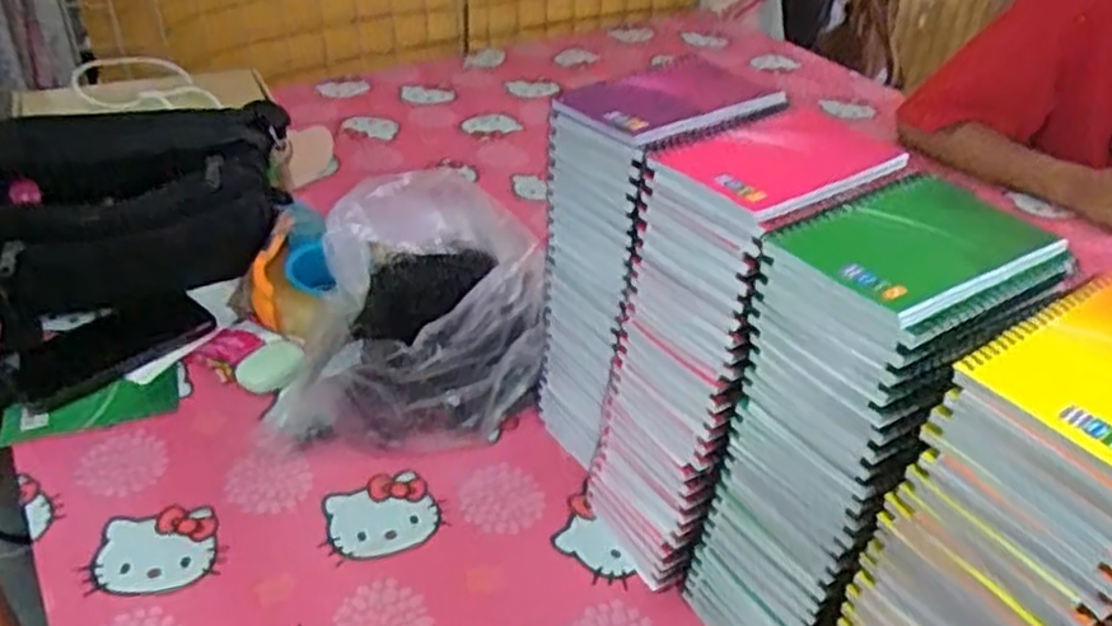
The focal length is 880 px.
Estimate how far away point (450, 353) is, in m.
0.666
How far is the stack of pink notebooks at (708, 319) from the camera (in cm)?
57.9
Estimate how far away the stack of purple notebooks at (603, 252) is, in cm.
63.8
